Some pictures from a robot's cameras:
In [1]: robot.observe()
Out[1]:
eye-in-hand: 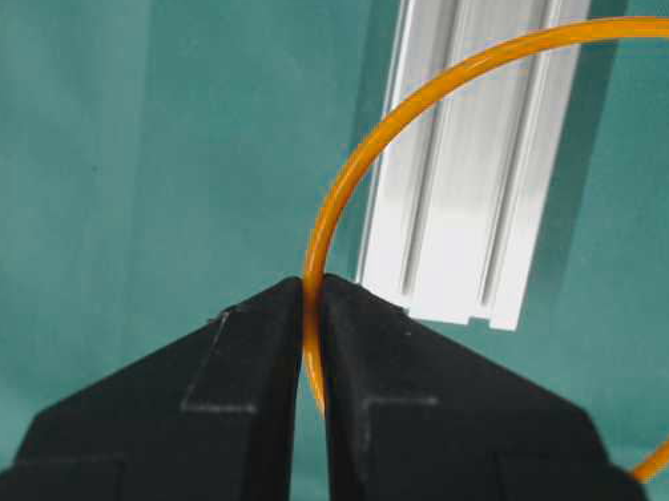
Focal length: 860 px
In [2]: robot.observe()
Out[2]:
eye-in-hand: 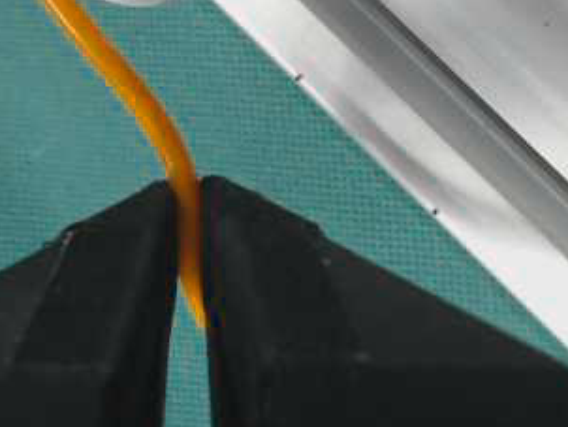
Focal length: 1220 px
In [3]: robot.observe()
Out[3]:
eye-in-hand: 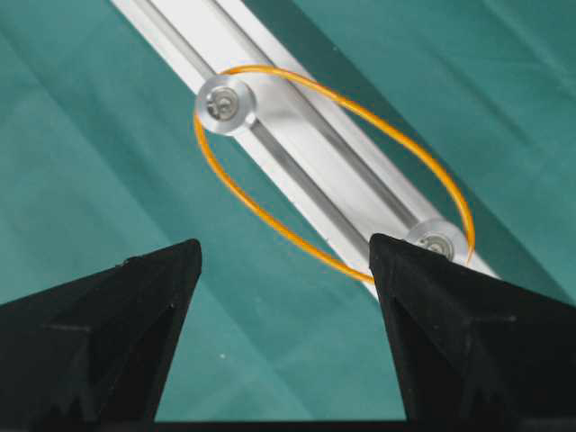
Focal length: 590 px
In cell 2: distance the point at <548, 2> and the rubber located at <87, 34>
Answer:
about 7.6 cm
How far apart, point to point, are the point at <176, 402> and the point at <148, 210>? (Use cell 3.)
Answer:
about 13.4 cm
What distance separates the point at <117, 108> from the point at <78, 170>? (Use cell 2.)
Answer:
about 1.6 cm
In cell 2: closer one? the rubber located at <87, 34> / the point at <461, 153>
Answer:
the rubber located at <87, 34>
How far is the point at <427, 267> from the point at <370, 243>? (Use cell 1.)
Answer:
about 2.4 cm
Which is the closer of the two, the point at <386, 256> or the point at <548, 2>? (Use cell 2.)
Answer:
the point at <548, 2>
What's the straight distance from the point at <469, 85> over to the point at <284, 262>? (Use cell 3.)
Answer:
about 16.0 cm
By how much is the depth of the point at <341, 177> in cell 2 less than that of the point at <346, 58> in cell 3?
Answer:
13.9 cm
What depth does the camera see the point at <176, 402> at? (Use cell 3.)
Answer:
about 40.3 cm
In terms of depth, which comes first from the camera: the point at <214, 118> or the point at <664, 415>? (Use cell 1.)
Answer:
the point at <214, 118>
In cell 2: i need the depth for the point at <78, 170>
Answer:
about 24.2 cm
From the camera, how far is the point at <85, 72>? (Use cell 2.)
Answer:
about 23.7 cm
